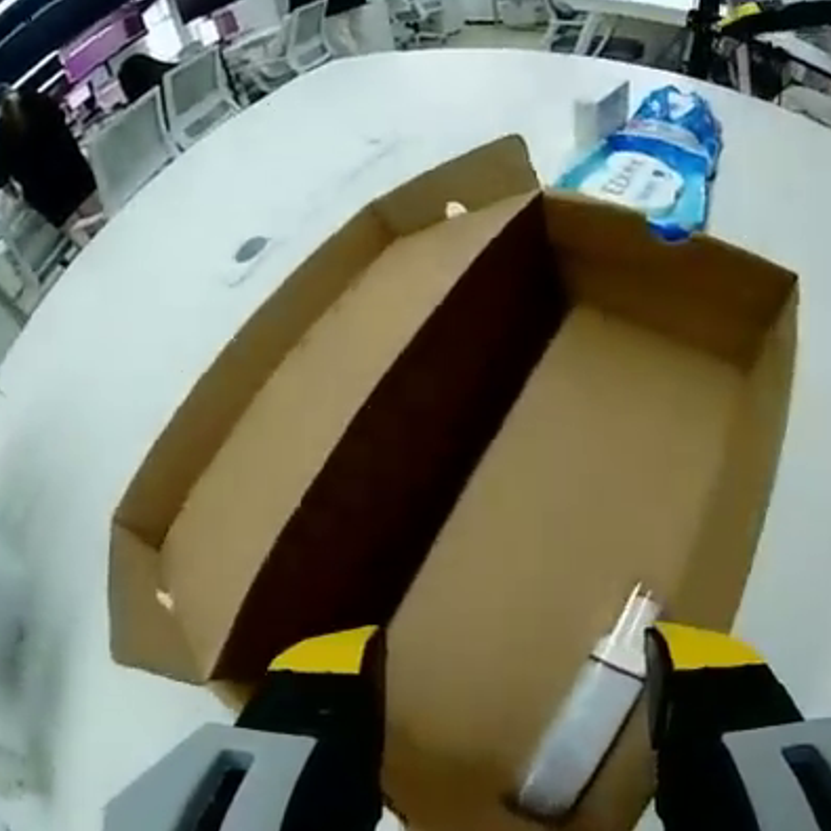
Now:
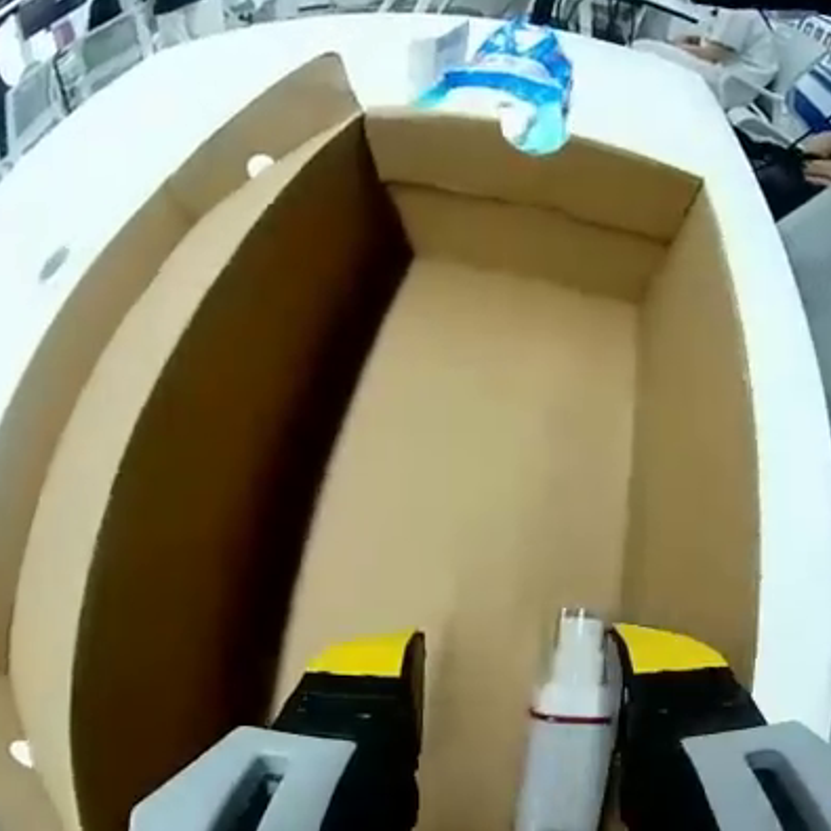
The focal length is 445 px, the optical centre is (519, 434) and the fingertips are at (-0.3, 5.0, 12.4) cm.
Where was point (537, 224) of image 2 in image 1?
[669, 292]
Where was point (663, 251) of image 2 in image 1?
[762, 333]
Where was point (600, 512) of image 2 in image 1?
[675, 531]
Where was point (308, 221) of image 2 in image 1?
[497, 275]
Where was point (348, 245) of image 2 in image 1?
[518, 292]
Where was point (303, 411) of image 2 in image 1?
[471, 413]
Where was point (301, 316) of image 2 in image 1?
[483, 343]
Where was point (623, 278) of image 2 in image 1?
[735, 348]
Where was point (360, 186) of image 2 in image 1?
[533, 246]
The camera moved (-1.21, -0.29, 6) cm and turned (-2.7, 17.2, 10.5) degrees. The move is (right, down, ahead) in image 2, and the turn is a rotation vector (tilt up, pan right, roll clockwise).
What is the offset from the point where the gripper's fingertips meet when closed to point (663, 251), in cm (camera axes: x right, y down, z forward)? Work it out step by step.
Match in image 1: (762, 333)
Lens distortion: too large to triangulate
Depth ~ 19.4 cm
Right of the camera ~ 7.0 cm
Down from the camera ~ -8.9 cm
From the fingertips = (right, down, depth) - fingertips = (7.0, -8.9, 19.4) - (-0.3, 5.0, 12.4) = (7.3, -13.9, 7.0) cm
Between the fingers? no
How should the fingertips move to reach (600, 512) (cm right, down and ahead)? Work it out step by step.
Match in image 1: (675, 531)
Lens distortion: too large to triangulate
Depth ~ 18.1 cm
Right of the camera = (x - centre x) * depth / focal length = (600 - 519) * 18.1 / 445 = 3.3 cm
Down from the camera = (y - centre y) * depth / focal length = (512 - 434) * 18.1 / 445 = 3.2 cm
From the fingertips = (right, down, depth) - fingertips = (3.3, 3.2, 18.1) - (-0.3, 5.0, 12.4) = (3.6, -1.8, 5.7) cm
Between the fingers? no
